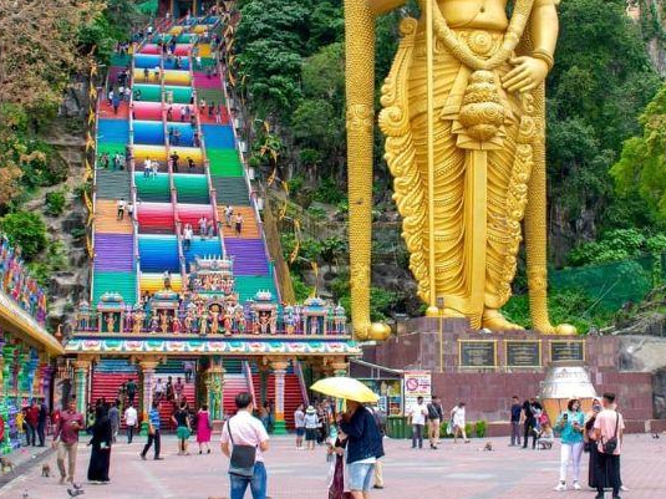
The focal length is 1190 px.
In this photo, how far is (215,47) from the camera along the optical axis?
187 feet

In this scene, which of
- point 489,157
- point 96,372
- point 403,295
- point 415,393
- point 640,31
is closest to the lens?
point 415,393

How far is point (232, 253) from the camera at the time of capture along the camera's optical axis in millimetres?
35660

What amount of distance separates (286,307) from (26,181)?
16.1 metres

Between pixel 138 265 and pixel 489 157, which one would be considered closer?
pixel 489 157

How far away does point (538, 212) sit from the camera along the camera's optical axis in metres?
28.6

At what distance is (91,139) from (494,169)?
19.7 m

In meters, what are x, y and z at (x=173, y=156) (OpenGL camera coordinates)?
(-5.61, 3.28, -41.54)

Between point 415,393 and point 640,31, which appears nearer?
point 415,393

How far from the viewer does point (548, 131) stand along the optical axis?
3955 centimetres

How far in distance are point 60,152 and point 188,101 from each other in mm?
7070

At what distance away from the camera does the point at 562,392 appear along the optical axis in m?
23.7

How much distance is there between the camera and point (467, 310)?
1062 inches

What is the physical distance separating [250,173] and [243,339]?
48.0ft

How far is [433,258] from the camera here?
26.7m

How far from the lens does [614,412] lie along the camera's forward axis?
11246 millimetres

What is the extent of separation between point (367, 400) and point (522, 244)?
106ft

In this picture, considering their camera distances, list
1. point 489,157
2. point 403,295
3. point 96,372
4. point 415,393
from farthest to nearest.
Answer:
1. point 403,295
2. point 96,372
3. point 489,157
4. point 415,393

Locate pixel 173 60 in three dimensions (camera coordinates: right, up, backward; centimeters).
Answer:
(-730, 867, -5407)

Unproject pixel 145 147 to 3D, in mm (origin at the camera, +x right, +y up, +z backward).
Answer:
(-6796, 3690, -42660)

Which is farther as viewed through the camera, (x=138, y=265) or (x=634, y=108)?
(x=634, y=108)

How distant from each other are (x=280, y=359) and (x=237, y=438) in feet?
66.8

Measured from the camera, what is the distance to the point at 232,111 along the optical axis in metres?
48.3
